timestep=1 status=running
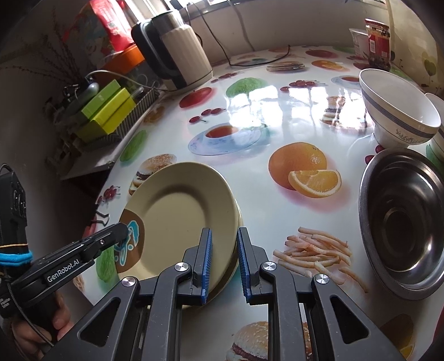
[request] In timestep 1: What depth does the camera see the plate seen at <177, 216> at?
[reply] 155 mm
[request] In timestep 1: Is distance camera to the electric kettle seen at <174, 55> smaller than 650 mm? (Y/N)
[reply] Y
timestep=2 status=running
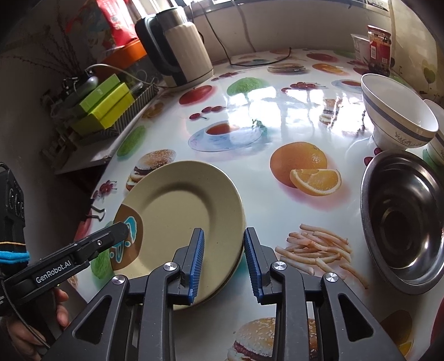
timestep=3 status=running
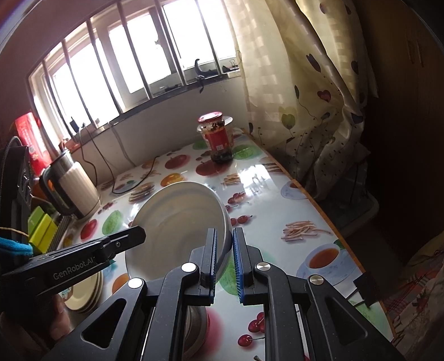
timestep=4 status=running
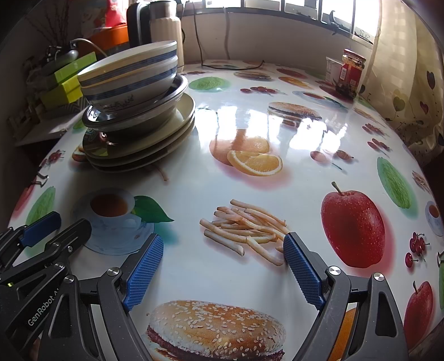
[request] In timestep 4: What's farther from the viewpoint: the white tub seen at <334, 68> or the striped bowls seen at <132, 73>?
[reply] the white tub
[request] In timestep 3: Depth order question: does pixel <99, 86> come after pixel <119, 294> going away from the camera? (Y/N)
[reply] Y
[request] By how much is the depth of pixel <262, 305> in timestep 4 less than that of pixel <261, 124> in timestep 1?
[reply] 142 mm
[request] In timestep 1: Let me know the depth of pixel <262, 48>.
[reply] 471 mm
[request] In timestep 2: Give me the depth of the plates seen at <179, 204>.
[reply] 162 mm
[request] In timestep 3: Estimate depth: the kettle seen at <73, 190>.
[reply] 411 mm
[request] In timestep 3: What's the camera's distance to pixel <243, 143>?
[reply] 548 mm
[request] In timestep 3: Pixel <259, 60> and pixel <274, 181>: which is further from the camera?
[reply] pixel <259, 60>
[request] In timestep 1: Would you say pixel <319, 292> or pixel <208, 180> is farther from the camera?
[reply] pixel <208, 180>
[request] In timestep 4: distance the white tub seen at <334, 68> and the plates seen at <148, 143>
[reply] 533 mm
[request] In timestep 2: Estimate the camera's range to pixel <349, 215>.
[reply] 125 mm
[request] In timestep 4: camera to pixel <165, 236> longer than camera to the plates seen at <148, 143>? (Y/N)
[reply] N
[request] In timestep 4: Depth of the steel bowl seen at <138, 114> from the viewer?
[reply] 128 mm
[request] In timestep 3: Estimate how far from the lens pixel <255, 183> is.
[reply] 379 mm
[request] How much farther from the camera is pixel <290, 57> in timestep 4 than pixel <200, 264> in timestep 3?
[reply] 402 mm
